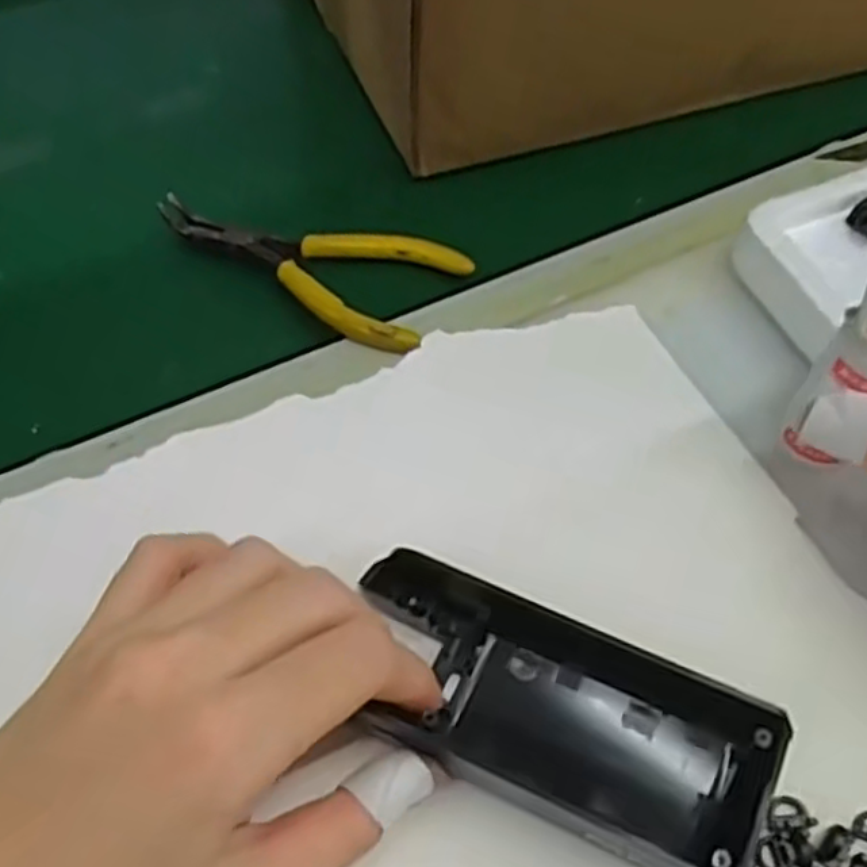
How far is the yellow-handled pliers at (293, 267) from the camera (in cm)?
32.6
